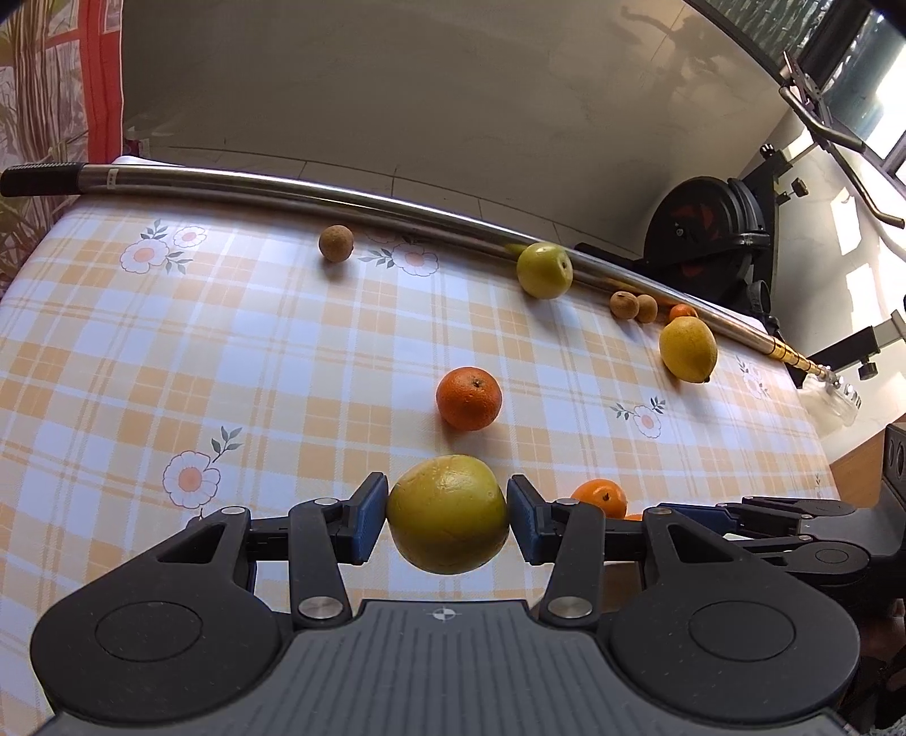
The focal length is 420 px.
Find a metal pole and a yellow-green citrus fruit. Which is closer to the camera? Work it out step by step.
Metal pole: at (340, 197), depth ≈ 30.9 cm
Yellow-green citrus fruit: at (447, 515), depth ≈ 12.8 cm
Compare the depths: 12.8 < 30.9
Answer: yellow-green citrus fruit
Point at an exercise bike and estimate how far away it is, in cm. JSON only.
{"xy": [707, 226], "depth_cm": 105.3}
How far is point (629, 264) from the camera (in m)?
1.354
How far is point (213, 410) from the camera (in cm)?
20.5
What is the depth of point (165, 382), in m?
0.202
